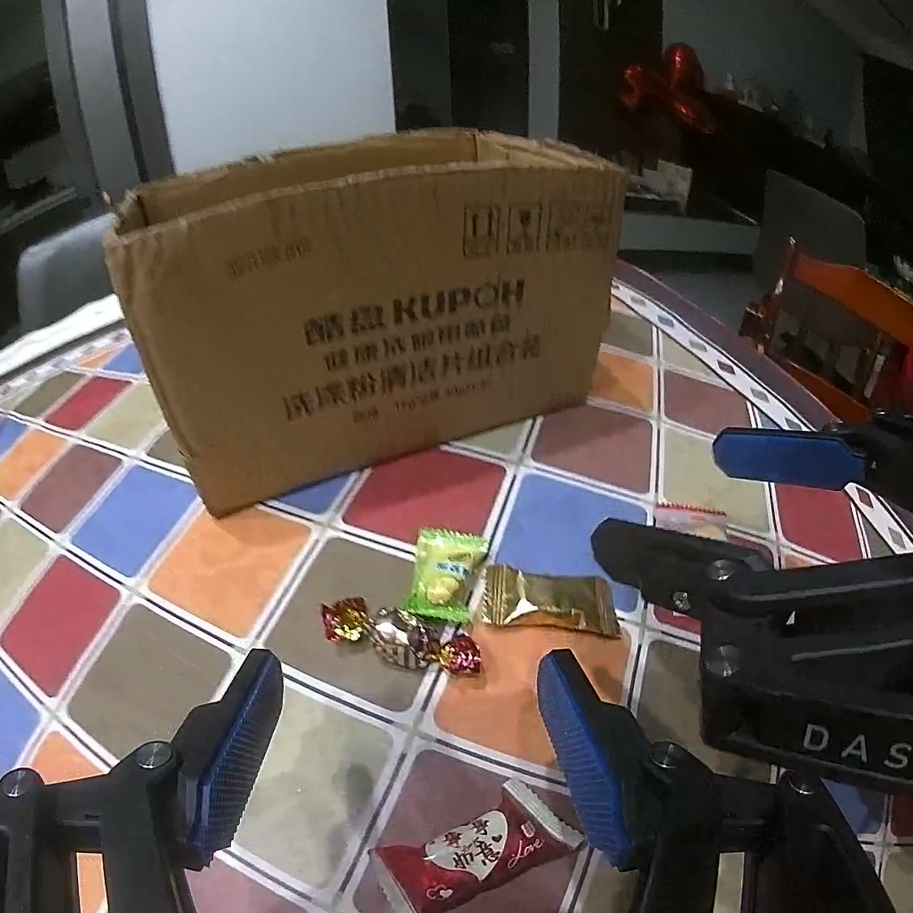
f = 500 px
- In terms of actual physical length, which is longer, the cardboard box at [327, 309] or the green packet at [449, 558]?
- the cardboard box
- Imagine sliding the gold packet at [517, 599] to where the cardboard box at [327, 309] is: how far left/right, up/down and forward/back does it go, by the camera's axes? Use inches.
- left 3.0 inches, up 4.5 inches, back 0.6 inches
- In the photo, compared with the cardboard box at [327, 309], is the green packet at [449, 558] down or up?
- down
